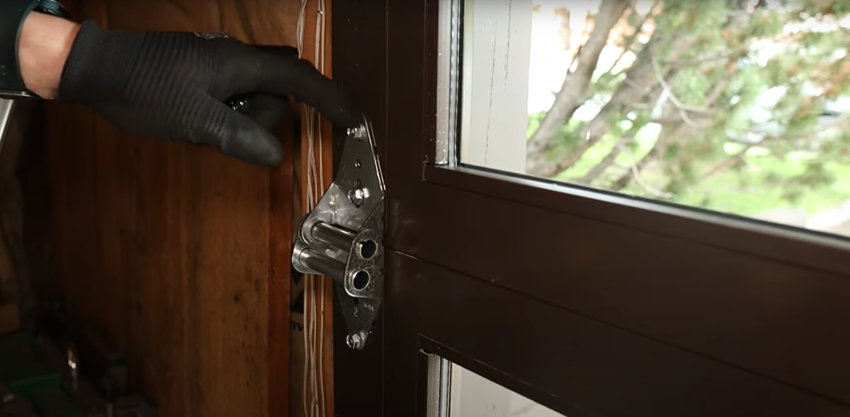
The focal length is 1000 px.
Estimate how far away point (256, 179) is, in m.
1.01
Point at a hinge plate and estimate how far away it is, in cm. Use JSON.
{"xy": [348, 234], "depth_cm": 82.6}
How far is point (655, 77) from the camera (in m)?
0.66
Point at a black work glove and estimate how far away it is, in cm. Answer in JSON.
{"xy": [195, 87], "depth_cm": 72.8}
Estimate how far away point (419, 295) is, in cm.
80.0
